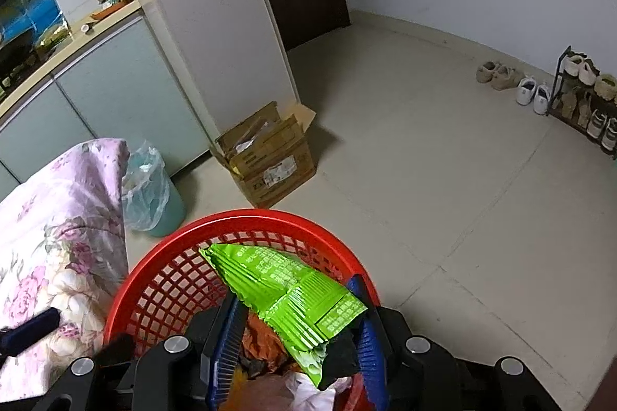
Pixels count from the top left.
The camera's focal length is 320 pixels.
1. If this photo were printed on thin paper, held up to a light and viewed from the back, on which side would the red basket at 171,284 be: left or right?
1: left 2: right
2
2. To push the red basket at 171,284 off the nearer of the photo's left and right edges, which side of it do I poke, right or left?
1: right 2: left
1
